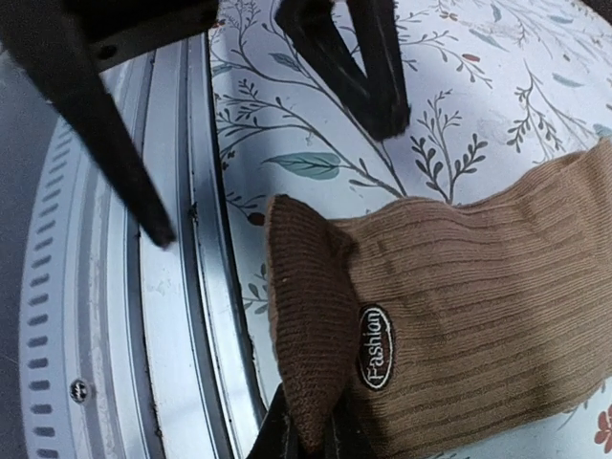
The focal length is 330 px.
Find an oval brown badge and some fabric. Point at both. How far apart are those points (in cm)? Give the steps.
Oval brown badge: at (375, 362), depth ≈ 9.1 cm
Fabric: at (474, 310), depth ≈ 9.5 cm
Offset in the image plane ≈ 3.7 cm
Depth offset = 9.5 - 9.1 = 0.4 cm
Total distance = √(offset in the image plane² + depth offset²) = √(3.7² + 0.4²) = 3.7 cm
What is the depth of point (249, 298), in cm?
11.6
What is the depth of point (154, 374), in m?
0.107
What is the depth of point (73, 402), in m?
0.101
